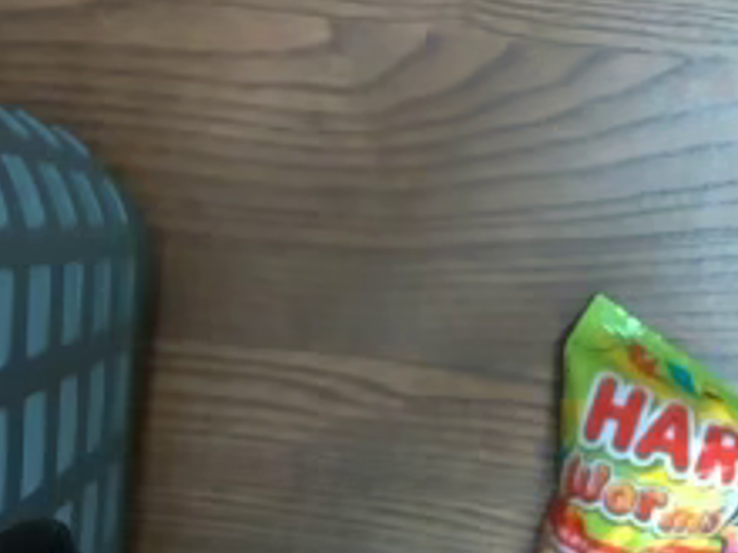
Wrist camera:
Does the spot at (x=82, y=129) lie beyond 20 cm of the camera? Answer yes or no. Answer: yes
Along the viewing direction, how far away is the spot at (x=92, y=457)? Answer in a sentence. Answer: It's 36.5 cm away.
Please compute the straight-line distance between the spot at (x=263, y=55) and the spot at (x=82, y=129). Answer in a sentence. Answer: It's about 7.2 cm.
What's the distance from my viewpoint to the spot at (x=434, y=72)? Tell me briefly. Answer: Maybe 40.8 cm.
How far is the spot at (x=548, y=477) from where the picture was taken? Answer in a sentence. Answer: I'd say 40.9 cm.
